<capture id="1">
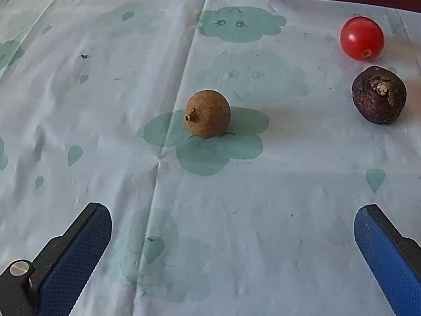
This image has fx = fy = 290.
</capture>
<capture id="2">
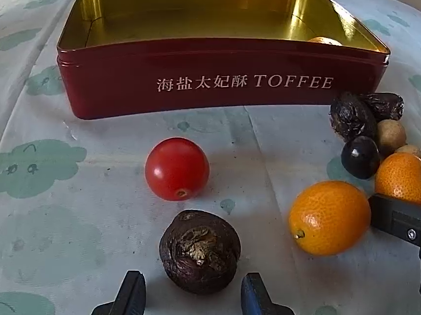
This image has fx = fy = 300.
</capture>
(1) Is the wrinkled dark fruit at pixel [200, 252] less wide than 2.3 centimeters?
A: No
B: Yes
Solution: A
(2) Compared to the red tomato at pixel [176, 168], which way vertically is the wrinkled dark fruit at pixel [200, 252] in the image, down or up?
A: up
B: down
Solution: B
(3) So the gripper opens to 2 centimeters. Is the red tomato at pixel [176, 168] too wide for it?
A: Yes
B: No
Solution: A
